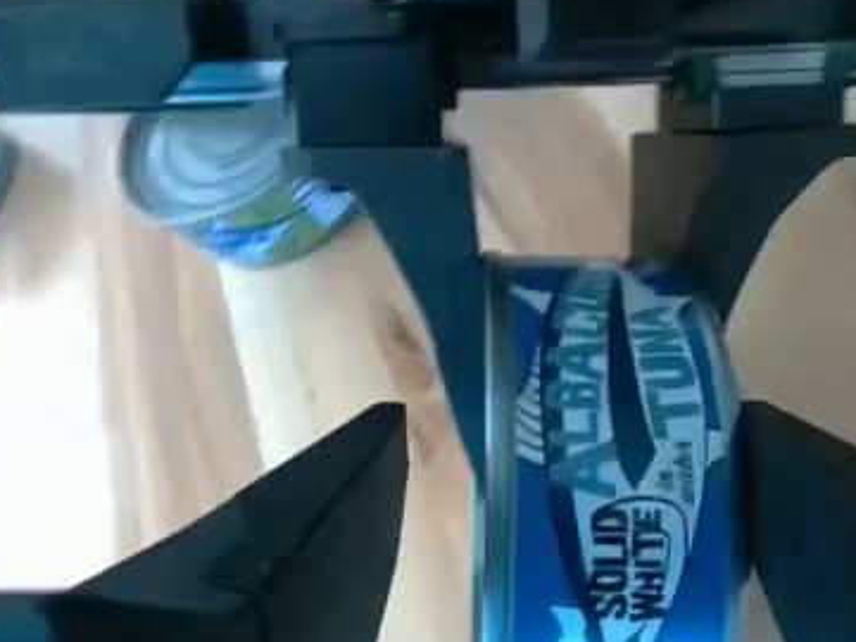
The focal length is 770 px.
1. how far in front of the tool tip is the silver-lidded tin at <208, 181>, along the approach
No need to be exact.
13 cm
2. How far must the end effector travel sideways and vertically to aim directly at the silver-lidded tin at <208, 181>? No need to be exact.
10 cm left, 1 cm up
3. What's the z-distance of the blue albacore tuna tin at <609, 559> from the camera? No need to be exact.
10 cm
